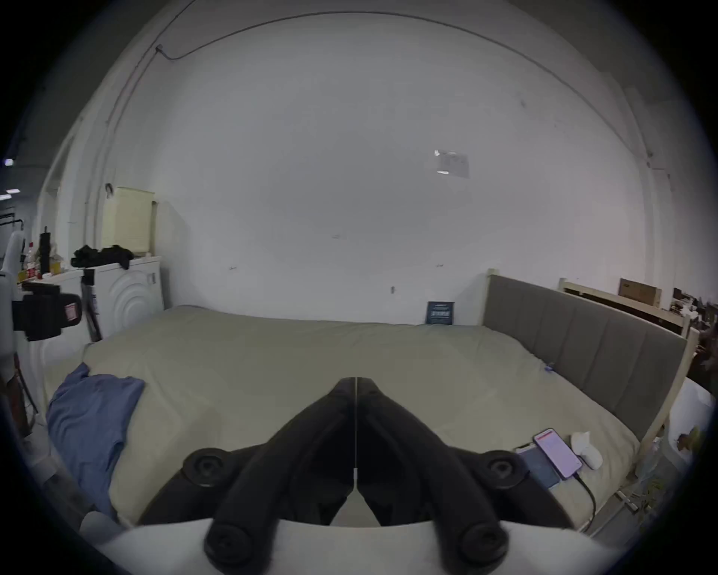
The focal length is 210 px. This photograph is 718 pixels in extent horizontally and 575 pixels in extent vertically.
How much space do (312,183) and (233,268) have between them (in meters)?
0.705

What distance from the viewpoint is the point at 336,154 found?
3.515 feet

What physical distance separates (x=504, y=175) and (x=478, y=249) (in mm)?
581

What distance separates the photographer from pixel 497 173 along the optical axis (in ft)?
3.569

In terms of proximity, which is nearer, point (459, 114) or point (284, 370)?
point (284, 370)

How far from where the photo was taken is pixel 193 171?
1.048 m

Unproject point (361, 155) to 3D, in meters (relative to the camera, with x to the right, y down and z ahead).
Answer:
(0.011, -0.760, 1.076)

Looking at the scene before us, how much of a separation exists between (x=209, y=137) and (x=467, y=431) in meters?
2.027

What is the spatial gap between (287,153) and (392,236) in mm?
810

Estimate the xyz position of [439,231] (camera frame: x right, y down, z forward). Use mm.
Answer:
(466, -331, 1156)

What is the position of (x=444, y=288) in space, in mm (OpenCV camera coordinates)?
(512, 2, 1212)

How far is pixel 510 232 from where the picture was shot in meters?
1.157

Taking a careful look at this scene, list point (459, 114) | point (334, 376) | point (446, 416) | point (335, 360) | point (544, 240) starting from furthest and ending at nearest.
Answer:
point (544, 240) > point (459, 114) > point (335, 360) > point (334, 376) > point (446, 416)

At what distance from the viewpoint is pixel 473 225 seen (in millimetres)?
1150

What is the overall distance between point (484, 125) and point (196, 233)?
2114 mm

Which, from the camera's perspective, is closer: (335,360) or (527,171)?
(335,360)

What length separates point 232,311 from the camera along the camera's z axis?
121.4cm

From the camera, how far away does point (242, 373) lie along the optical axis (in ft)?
1.902

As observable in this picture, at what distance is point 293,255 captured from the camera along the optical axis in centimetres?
116.7

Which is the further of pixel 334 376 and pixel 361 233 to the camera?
pixel 361 233

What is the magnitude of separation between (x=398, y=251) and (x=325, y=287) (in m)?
0.460

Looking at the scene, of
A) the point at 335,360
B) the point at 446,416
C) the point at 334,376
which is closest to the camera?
the point at 446,416

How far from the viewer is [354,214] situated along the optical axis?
1135 millimetres
